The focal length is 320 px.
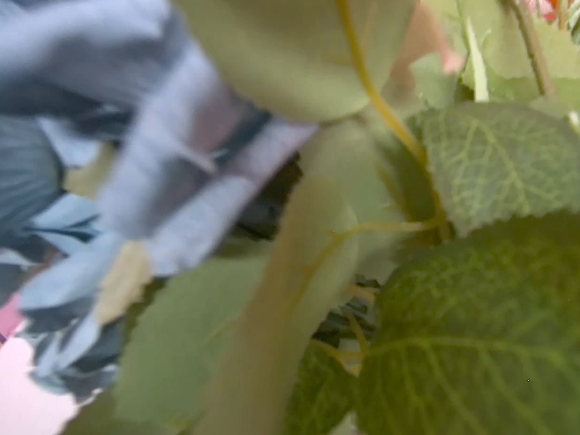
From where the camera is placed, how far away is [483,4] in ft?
0.354

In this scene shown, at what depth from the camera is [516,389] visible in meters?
0.032

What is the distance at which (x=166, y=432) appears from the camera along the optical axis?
0.061 m

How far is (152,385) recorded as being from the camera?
2.49 inches

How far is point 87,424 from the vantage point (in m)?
0.064

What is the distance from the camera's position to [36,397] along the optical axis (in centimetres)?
19.8
